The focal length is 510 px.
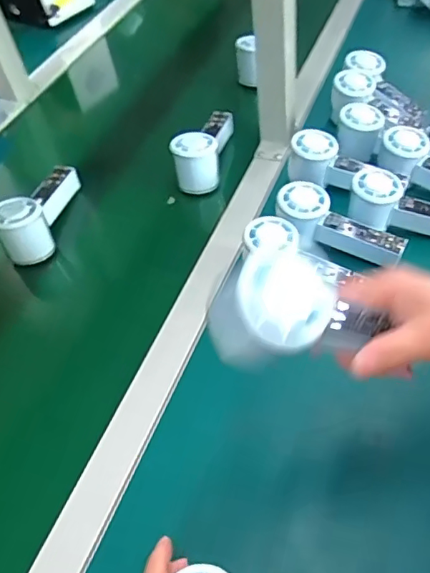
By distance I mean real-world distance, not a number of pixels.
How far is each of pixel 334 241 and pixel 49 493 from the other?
42.2cm

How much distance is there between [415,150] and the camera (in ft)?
2.08

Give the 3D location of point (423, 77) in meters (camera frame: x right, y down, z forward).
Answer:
(0.417, -0.408, 1.027)

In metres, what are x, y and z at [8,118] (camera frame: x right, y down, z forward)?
(-0.319, -0.258, 0.901)

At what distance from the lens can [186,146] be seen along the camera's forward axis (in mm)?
664

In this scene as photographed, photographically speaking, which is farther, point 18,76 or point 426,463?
point 18,76

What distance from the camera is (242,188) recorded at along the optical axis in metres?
0.70

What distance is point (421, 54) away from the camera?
1.01m

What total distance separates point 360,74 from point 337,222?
310 millimetres

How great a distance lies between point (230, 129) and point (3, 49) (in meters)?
0.36

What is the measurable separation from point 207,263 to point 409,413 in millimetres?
277

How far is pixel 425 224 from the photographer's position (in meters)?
0.59

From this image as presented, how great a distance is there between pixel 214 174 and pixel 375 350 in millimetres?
451

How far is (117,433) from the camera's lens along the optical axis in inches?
18.93

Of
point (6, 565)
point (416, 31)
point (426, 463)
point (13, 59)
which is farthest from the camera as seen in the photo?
point (416, 31)

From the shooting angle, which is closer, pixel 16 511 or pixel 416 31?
pixel 16 511

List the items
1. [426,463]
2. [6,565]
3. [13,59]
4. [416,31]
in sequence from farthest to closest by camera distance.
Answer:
[416,31] → [13,59] → [6,565] → [426,463]

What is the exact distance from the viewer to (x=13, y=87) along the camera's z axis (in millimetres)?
891

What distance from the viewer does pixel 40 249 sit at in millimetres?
643

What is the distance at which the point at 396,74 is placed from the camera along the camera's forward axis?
104.2 centimetres

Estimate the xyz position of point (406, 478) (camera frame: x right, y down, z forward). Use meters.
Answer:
(0.178, 0.178, 0.435)

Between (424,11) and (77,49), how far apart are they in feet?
2.27
